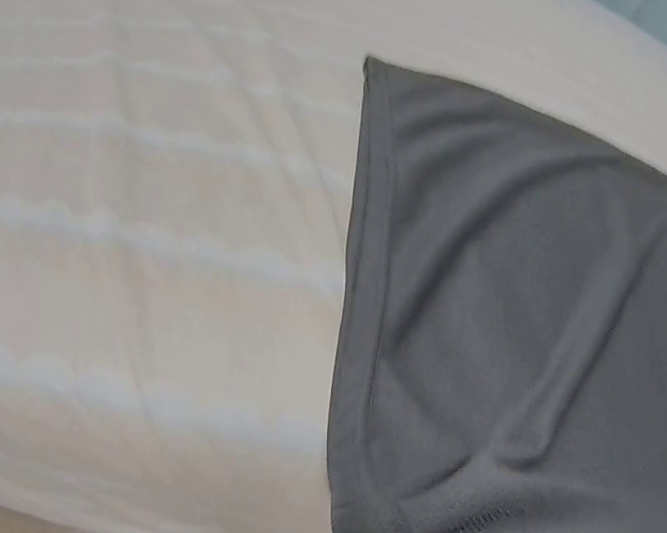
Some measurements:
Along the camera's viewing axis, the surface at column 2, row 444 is 0.176 metres out.
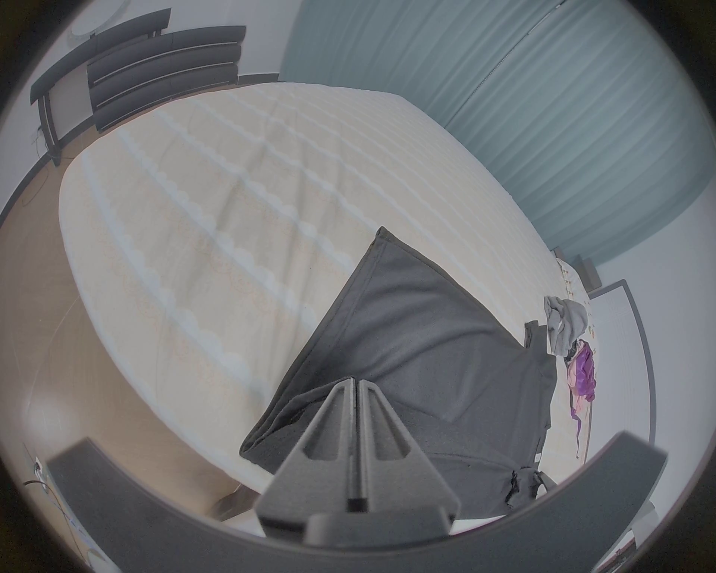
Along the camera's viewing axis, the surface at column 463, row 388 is 0.219 metres out.
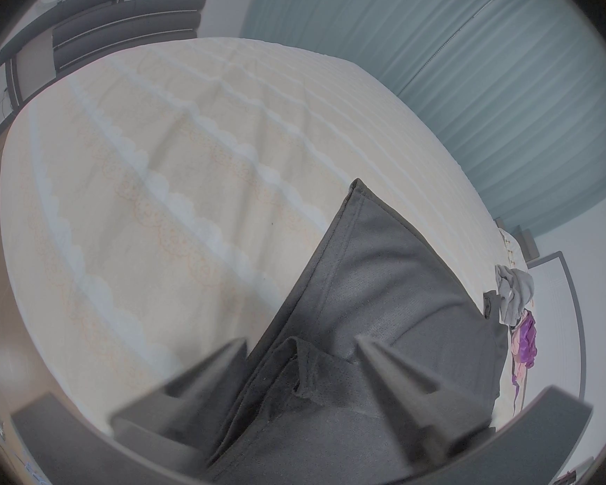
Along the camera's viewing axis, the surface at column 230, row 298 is 0.105 metres out.
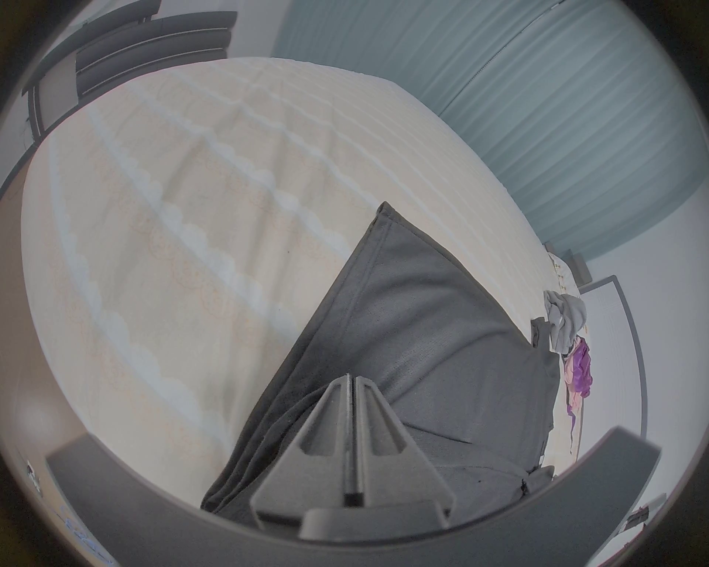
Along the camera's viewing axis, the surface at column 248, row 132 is 0.156 metres out.
